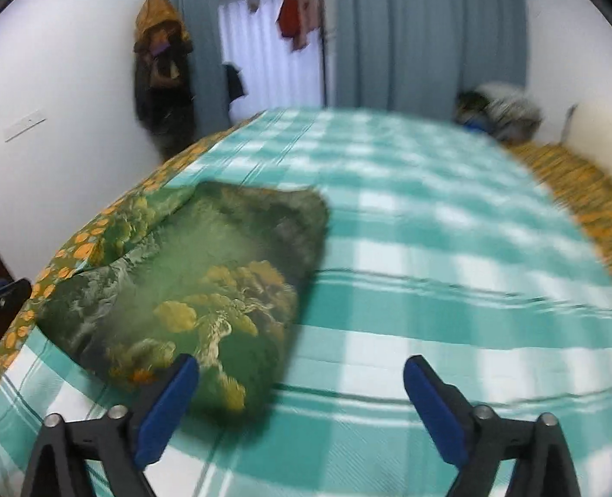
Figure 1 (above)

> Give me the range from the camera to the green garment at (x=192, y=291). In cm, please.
19.5 centimetres
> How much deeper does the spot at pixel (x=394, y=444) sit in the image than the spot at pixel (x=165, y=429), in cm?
10.7 centimetres
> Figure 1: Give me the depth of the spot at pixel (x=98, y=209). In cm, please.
162.2 centimetres
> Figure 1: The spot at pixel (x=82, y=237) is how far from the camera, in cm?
47.8 centimetres
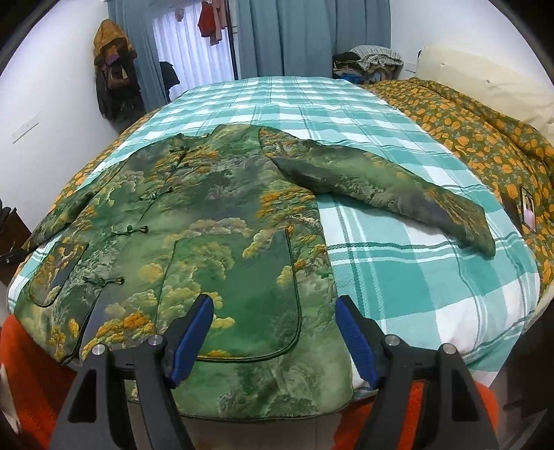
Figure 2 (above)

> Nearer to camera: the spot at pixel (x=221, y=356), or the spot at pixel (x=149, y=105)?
the spot at pixel (x=221, y=356)
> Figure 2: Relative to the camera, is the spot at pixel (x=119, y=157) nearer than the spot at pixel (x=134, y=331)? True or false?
false
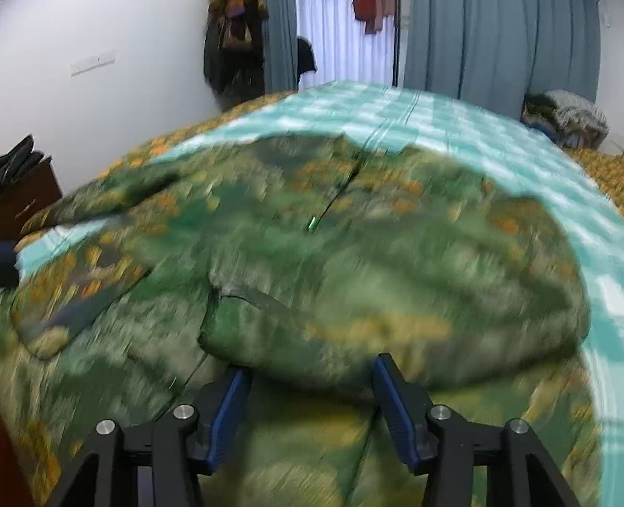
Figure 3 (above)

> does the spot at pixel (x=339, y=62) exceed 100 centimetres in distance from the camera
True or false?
true
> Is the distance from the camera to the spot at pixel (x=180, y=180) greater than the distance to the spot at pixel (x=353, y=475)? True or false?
true
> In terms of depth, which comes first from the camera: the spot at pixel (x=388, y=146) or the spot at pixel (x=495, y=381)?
the spot at pixel (x=495, y=381)
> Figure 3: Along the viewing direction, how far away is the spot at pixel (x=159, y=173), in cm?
39.3 centimetres
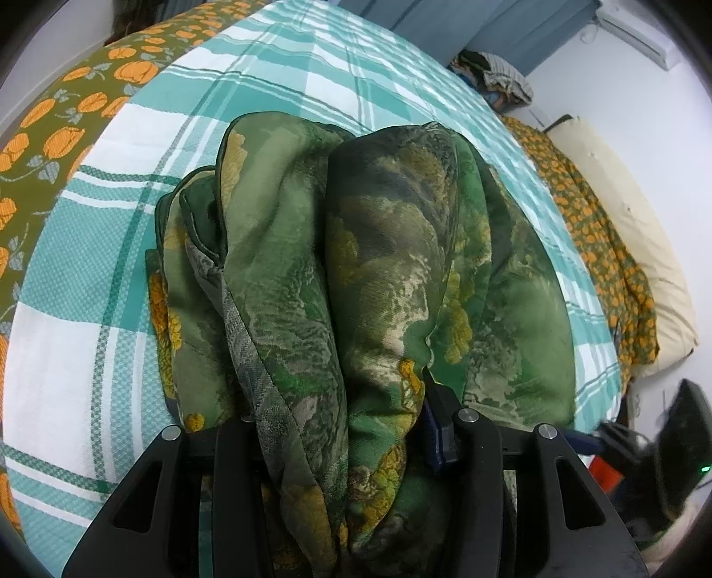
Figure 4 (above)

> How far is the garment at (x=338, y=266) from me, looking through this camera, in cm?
8.5 centimetres
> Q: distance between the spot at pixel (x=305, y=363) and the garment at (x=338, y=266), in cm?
3.2 centimetres
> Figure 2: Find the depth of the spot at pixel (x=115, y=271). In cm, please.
22.6 centimetres
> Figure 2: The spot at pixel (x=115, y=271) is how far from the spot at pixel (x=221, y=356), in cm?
18.8 centimetres
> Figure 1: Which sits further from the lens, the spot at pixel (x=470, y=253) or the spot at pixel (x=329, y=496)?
the spot at pixel (x=470, y=253)
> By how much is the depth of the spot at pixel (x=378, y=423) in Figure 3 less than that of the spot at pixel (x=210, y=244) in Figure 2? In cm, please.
11.7 centimetres
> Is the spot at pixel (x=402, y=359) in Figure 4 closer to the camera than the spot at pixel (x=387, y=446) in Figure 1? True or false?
true
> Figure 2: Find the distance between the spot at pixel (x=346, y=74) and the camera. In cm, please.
164.3 centimetres
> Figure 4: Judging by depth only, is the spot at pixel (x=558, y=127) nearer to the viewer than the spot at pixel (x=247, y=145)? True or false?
false
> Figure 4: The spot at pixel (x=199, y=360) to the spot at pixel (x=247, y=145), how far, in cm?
7.4 centimetres
